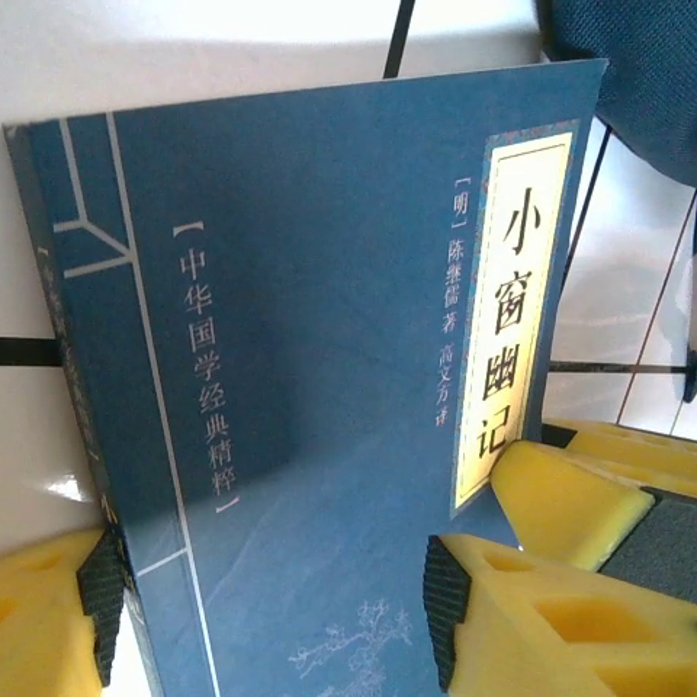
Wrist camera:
Prompt: If you stood in front of the camera facing into its lens, which hand would be on the side of the backpack at [667, 87]: left or right?
Response: left

Prompt: The backpack at [667, 87] sits toward which compass direction, west or east, if this photo was taken with the camera level and looking south?
Response: west

